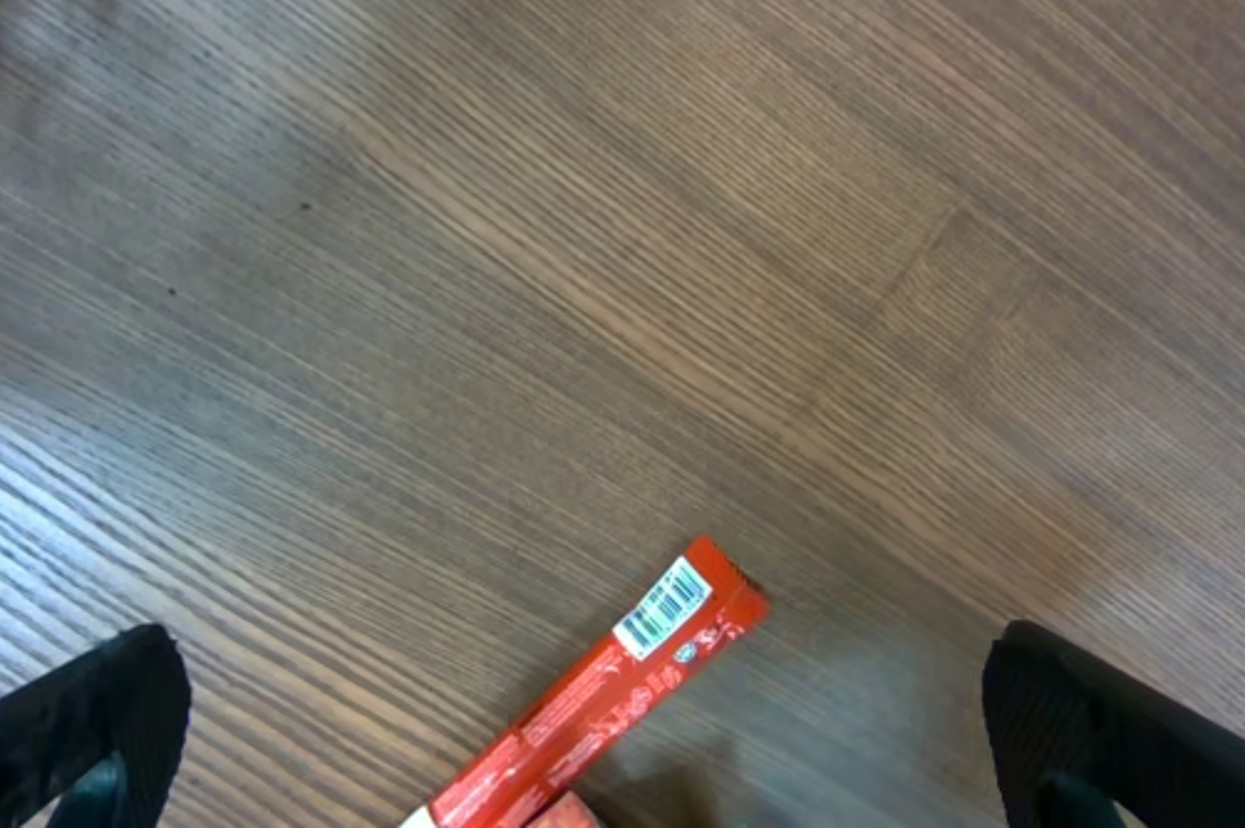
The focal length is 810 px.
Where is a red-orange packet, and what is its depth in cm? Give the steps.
Pixel: (705, 603)
Edges: (556, 682), (611, 739)
Apparent size = sqrt((611 - 556)^2 + (739 - 682)^2) = 79 px
Real size ≈ 2.6 cm
Distance = focal length * real size / apparent size = 810 * 2.6 / 79 = 26.7 cm
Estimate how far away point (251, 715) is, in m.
0.253
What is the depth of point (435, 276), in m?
0.241
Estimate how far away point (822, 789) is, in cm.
27.9
